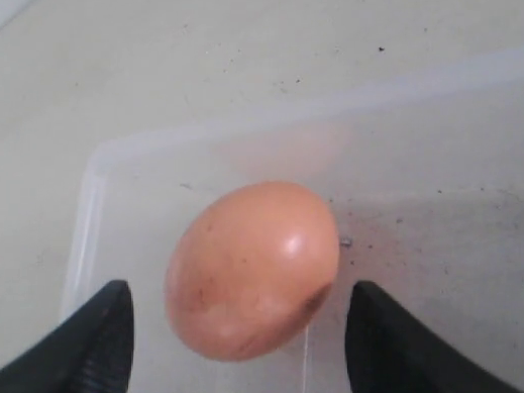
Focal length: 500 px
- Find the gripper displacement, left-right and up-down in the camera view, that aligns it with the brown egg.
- right 0.3 centimetres, up 1.1 centimetres
